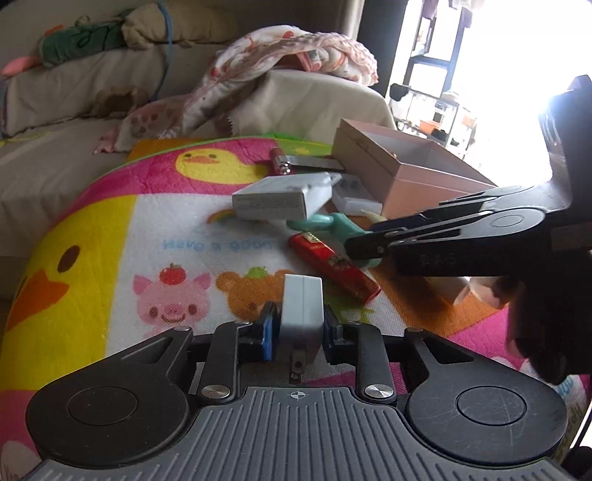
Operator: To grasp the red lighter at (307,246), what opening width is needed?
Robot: 1.9 cm wide.
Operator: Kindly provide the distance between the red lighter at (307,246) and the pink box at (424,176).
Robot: Around 16.3 cm.
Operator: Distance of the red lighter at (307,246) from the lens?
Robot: The camera is 21.8 cm from the red lighter at (307,246).
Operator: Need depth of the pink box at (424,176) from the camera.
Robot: The depth is 27.6 cm.
